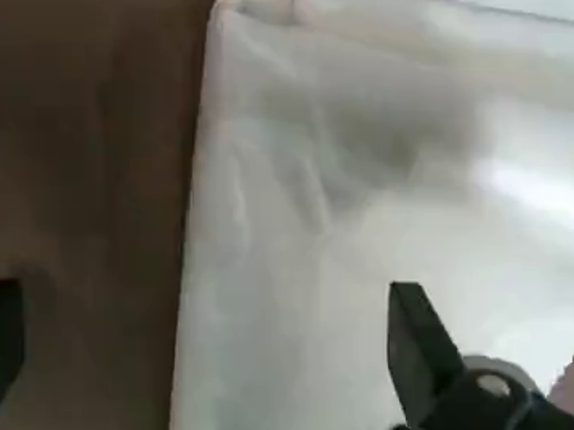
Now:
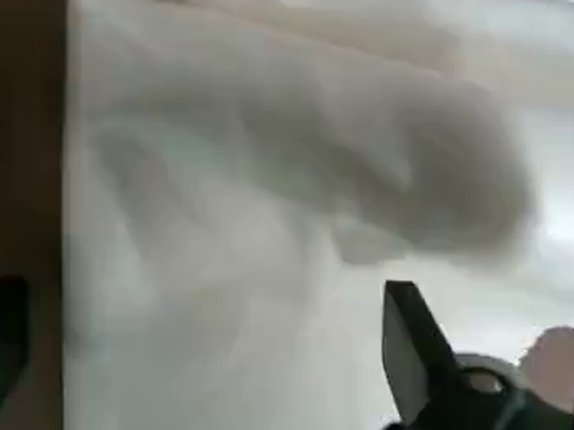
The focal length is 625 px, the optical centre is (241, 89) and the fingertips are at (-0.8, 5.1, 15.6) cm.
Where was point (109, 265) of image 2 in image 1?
[225, 243]
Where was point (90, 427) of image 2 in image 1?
[197, 379]
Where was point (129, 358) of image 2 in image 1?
[236, 319]
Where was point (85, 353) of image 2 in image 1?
[198, 315]
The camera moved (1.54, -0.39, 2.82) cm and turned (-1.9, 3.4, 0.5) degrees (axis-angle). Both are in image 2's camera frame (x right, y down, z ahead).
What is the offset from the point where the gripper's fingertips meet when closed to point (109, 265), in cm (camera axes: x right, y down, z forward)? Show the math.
Match in image 1: (225, 243)
Lens distortion: small
Without the rotation = (225, 243) rotated by (1.9, -3.4, -0.5) degrees = (189, 222)
Disparity in x = 189 - 109 = 80 px
Pixels from centre = 189 - 241 = -52 px
Depth = (focal length * move right - pixels from centre * move ahead) / disparity = (625 * 1.54 - (-52) * 2.82) / 80 = (962.5 - (-146.64)) / 80 = 1109.14 / 80 = 13.9 cm
Right of the camera = (x - centre x) * depth / focal length = (109 - 241) * 13.9 / 625 = -2.9 cm
Down from the camera = (y - centre y) * depth / focal length = (265 - 89) * 13.9 / 625 = 3.9 cm
From the fingertips = (right, down, depth) - fingertips = (-2.9, 3.9, 13.9) - (-0.8, 5.1, 15.6) = (-2.1, -1.2, -1.7) cm
Between the fingers? maybe
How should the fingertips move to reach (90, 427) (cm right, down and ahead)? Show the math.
Match in image 1: (197, 379)
Lens distortion: small
Without the rotation = (197, 379) rotated by (1.9, -3.4, -0.5) degrees = (163, 356)
Disparity in x = 163 - 90 = 73 px
Pixels from centre = 163 - 241 = -78 px
Depth = (focal length * move right - pixels from centre * move ahead) / disparity = (625 * 1.54 - (-78) * 2.82) / 73 = (962.5 - (-219.96)) / 73 = 1182.46 / 73 = 16.2 cm
Right of the camera ≈ -4.0 cm
Down from the camera ≈ 8.9 cm
From the fingertips = (right, down, depth) - fingertips = (-4.0, 8.9, 16.2) - (-0.8, 5.1, 15.6) = (-3.2, 3.8, 0.6) cm
Between the fingers? no
